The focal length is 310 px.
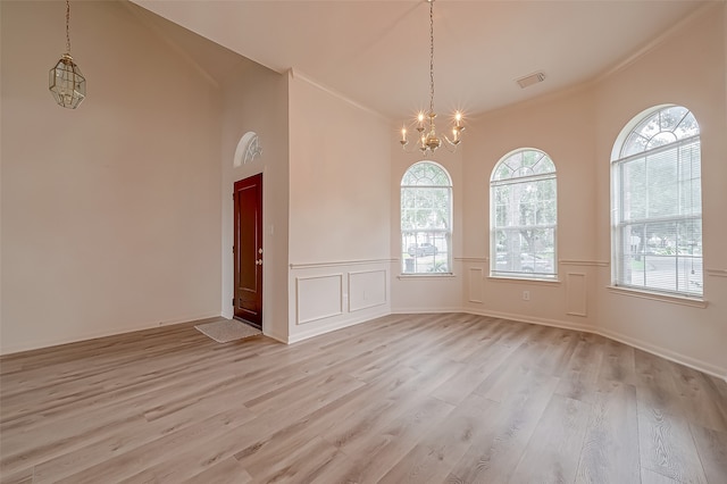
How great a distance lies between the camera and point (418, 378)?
107 inches

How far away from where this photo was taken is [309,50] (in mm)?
3350

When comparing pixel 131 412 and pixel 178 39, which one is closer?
pixel 131 412

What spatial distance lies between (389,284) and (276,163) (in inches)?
101

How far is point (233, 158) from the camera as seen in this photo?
188 inches

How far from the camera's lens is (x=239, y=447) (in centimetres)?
181

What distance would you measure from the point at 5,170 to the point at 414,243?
5.17 meters

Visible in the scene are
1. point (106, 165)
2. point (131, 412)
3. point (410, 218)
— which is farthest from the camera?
point (410, 218)

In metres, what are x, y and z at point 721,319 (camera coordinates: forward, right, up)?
(2.73, 3.18, -0.69)

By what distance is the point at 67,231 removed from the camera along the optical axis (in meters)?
3.72

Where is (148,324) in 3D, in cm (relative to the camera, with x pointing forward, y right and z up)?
(430, -300, -115)

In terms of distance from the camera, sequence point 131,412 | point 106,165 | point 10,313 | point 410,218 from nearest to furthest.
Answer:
point 131,412, point 10,313, point 106,165, point 410,218

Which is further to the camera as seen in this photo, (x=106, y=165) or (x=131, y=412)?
(x=106, y=165)

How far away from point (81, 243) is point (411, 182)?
4665 mm

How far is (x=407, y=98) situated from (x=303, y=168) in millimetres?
1860

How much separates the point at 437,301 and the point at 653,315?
2.63 metres

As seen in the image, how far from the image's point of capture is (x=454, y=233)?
16.9ft

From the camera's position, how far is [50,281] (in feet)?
11.8

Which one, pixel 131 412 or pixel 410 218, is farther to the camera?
pixel 410 218

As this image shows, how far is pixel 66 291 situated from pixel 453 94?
5546 millimetres

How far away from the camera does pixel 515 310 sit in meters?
4.69

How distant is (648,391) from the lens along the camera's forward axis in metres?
2.47

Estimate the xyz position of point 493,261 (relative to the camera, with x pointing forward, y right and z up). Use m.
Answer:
(4.94, 2.08, -0.32)
